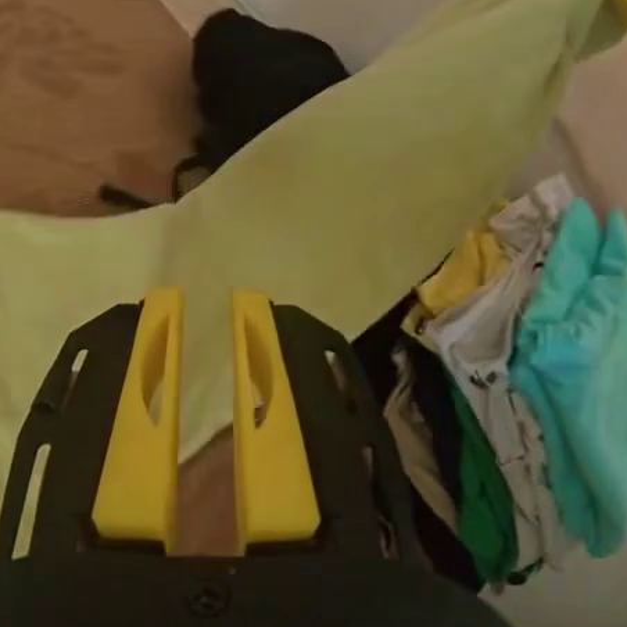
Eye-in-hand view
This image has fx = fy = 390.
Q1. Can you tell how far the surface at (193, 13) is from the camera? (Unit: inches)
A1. 19.5 in

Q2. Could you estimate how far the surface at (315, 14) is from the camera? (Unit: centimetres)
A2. 51.8 cm

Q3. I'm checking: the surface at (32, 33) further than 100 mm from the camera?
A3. Yes

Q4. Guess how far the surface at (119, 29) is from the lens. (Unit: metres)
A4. 0.388 m

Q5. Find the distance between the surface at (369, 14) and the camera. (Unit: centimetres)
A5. 49.0 cm

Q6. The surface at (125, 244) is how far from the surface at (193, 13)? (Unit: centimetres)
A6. 48.8 cm

